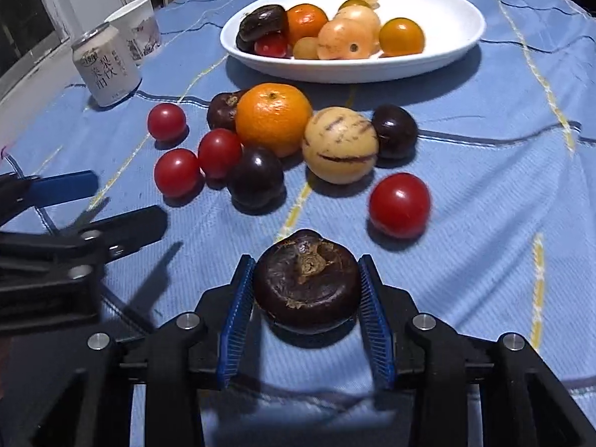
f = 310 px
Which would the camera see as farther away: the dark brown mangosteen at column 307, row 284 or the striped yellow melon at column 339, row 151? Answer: the striped yellow melon
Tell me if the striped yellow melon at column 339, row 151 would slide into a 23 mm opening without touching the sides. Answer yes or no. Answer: no
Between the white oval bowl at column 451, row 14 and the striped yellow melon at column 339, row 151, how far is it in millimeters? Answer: about 242 mm
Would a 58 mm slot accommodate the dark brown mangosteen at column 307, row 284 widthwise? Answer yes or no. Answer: yes
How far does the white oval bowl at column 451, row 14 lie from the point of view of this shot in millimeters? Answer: about 263 mm
